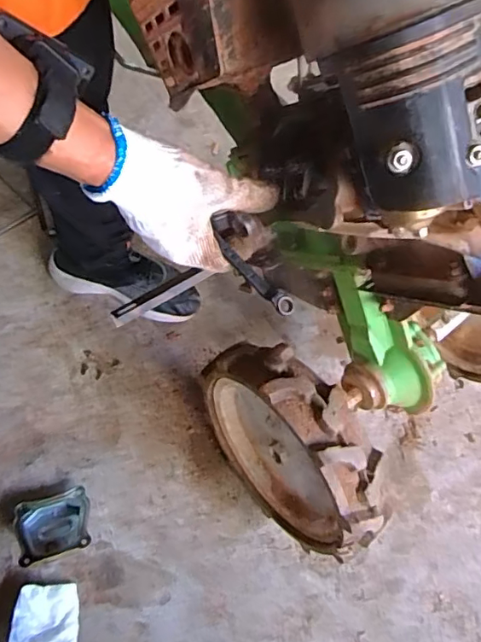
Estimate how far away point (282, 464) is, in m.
0.694
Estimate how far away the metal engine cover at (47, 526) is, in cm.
80.5
